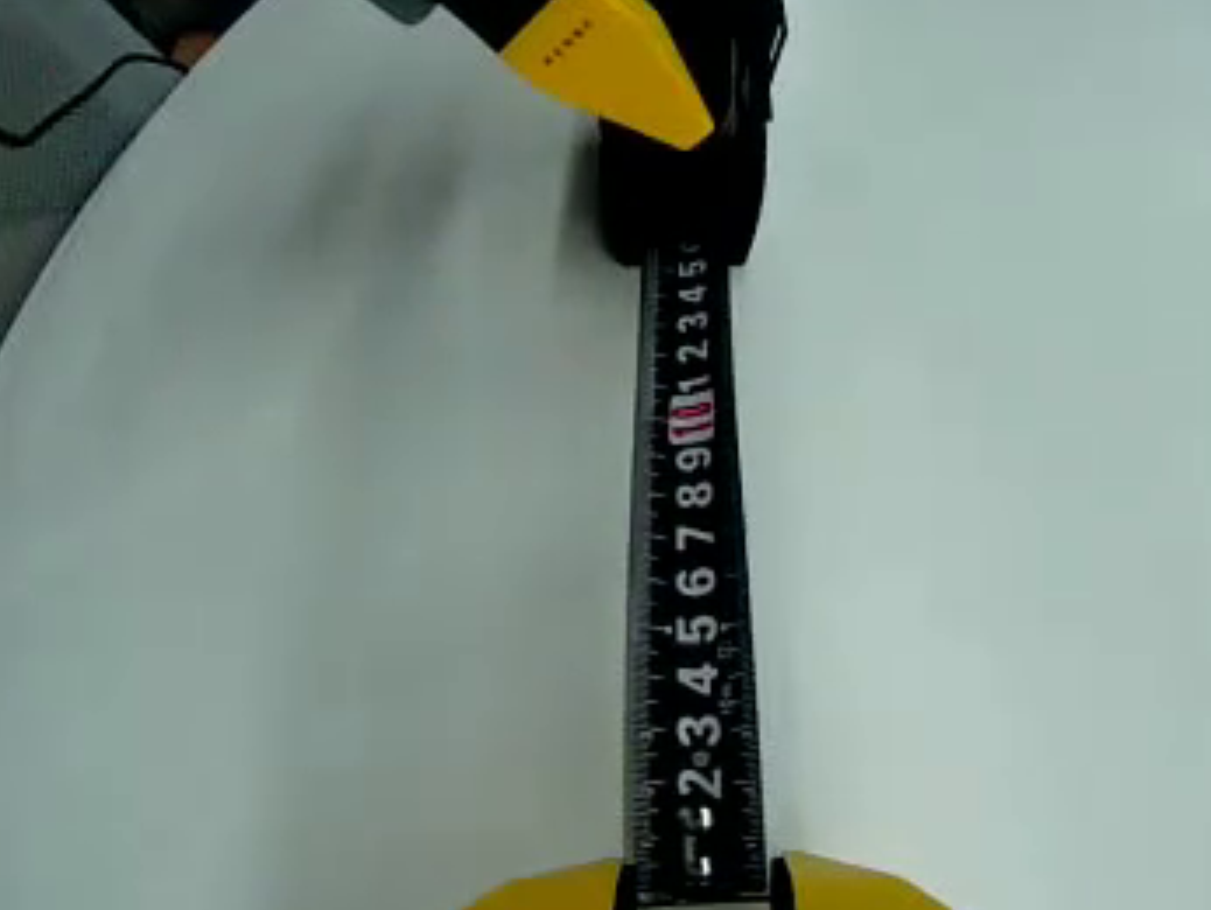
**Question:** Please work out how wide the tape measure at pixel (694,845) is. No need to be exact. Tell me briefly.
**Answer:** About 2 cm, judging by the image.

**Question:** Guess how far the tape measure at pixel (694,845) is from the lens. No need to be exact. Tell me briefly.
**Answer:** 12 cm.

